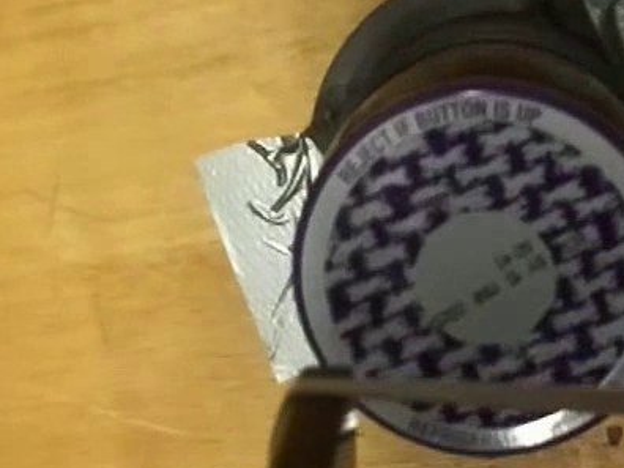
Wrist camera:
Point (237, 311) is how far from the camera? Point (237, 311) sits about 13.5 inches away.
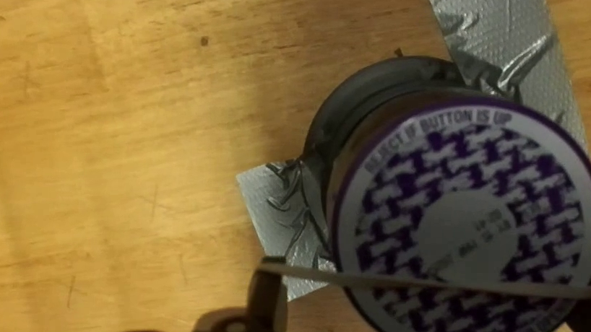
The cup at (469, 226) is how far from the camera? The cup at (469, 226) sits about 4.9 inches away.
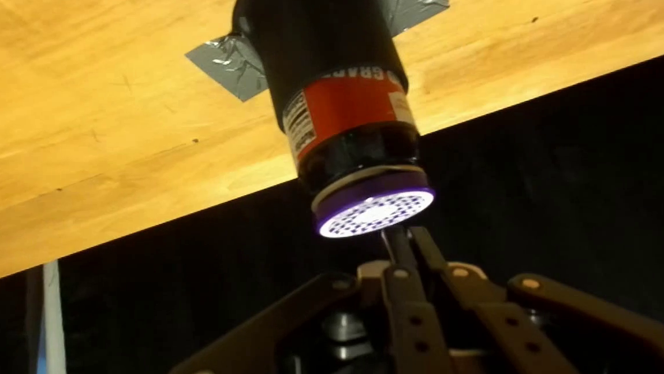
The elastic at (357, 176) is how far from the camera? The elastic at (357, 176) sits about 7.9 inches away.
